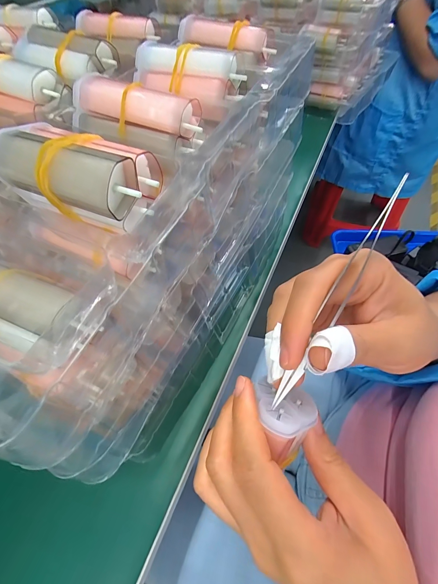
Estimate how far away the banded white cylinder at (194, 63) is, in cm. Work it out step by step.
Edges: (135, 57), (246, 76)
True span ≈ 6.4 cm
Span in the image = √((246 - 135)² + (76 - 57)²) = 113 px
Focal length ≈ 280 px
Distance from the camera = focal length · true span / span in the image = 280 · 6.4 / 113 = 15.9 cm
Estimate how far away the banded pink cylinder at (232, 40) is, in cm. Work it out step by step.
Edges: (177, 30), (275, 51)
True span ≈ 6.6 cm
Span in the image = √((275 - 177)² + (51 - 30)²) = 100 px
Distance from the camera = focal length · true span / span in the image = 280 · 6.6 / 100 = 18.5 cm
